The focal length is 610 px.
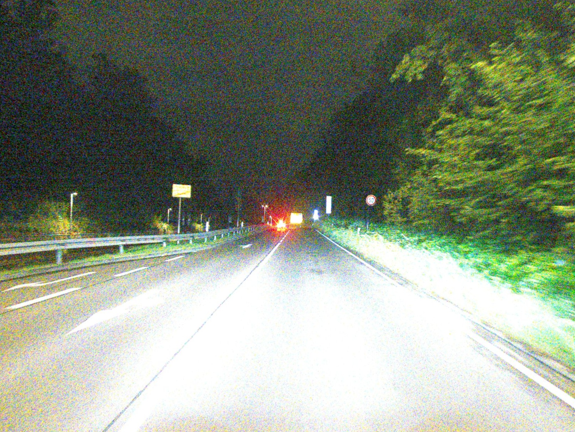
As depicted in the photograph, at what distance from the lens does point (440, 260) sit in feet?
49.3

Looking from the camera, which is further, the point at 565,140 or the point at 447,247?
the point at 447,247

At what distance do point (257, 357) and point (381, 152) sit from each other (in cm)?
3404

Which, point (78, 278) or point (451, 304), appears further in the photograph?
point (78, 278)

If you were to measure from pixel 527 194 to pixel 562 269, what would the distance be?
3.37 metres

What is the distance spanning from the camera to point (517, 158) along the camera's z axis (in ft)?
42.2

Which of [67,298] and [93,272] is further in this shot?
[93,272]

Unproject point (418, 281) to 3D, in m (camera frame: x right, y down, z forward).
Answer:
(3.10, 1.48, 14.29)

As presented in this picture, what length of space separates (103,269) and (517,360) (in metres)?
15.2

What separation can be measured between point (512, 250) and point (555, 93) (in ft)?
10.9

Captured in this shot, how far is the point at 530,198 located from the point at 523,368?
649cm

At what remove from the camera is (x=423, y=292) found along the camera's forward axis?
42.2 feet

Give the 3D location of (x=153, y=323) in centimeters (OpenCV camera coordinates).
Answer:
(-195, 149, 903)

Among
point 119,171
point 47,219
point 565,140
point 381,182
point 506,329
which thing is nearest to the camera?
point 506,329

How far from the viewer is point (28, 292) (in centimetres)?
1332

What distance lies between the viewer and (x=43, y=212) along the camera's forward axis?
48.7 m

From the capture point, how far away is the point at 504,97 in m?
14.5

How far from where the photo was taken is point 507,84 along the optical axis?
13265mm

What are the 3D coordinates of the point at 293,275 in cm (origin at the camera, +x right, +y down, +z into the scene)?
(17, 154, 1679)

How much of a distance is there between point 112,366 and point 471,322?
5350 mm

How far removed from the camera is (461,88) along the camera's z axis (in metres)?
18.5

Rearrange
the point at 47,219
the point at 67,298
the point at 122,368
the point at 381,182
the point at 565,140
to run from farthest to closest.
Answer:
the point at 47,219 > the point at 381,182 > the point at 67,298 > the point at 565,140 > the point at 122,368

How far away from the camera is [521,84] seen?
13180 millimetres
